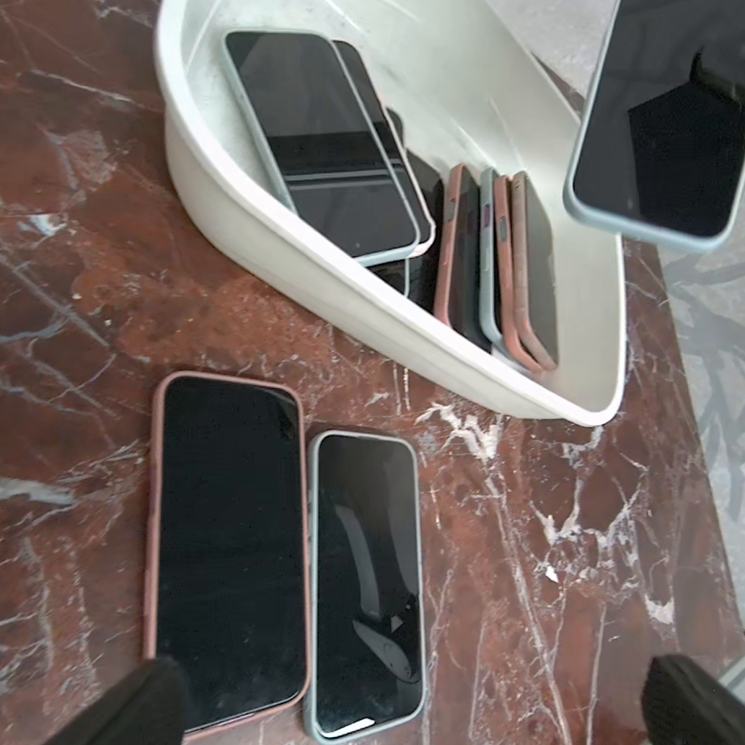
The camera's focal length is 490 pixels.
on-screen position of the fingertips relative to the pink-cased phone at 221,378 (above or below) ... below
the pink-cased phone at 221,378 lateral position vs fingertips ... left: 3.8 inches
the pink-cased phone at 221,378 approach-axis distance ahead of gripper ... 6.4 inches
